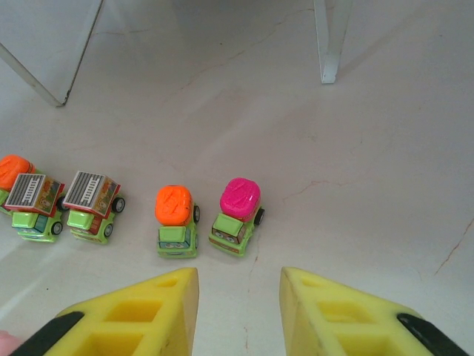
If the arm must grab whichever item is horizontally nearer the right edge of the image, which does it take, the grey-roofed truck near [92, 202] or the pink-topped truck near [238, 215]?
the pink-topped truck
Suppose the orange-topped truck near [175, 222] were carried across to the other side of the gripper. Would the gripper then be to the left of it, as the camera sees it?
yes
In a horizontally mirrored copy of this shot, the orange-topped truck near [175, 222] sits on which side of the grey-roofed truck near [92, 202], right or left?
left
